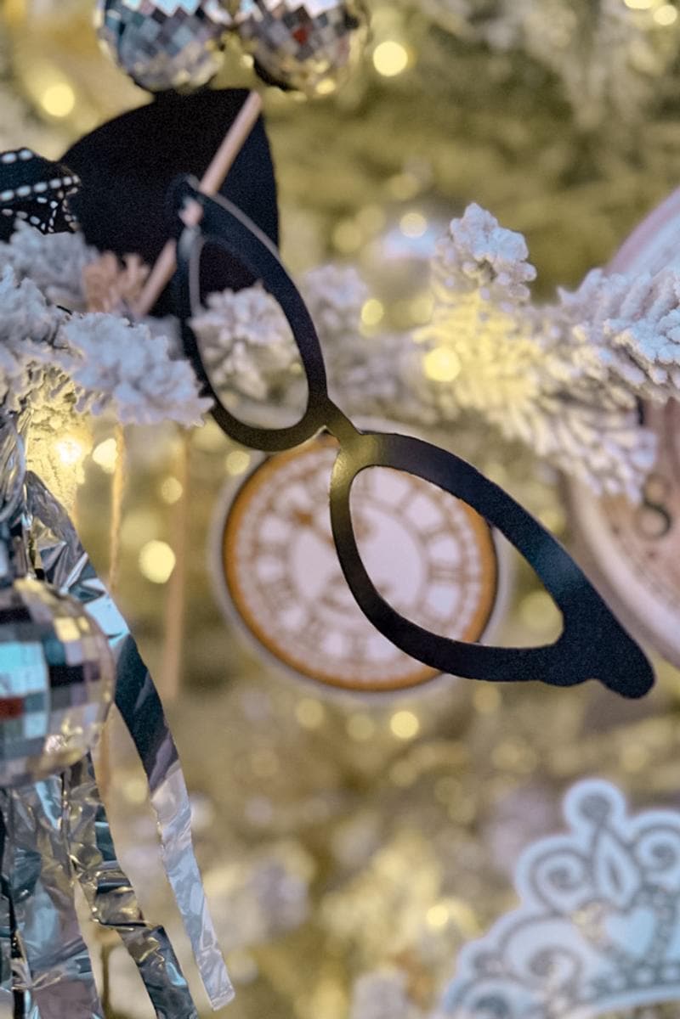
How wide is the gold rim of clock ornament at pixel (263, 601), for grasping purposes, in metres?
0.098 metres

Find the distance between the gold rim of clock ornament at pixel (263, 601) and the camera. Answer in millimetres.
464 millimetres

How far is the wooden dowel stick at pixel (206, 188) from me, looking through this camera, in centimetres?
38.3 centimetres

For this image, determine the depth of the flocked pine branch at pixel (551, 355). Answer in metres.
0.376 metres

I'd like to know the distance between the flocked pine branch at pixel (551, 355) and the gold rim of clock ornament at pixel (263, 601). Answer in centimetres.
14.2 centimetres

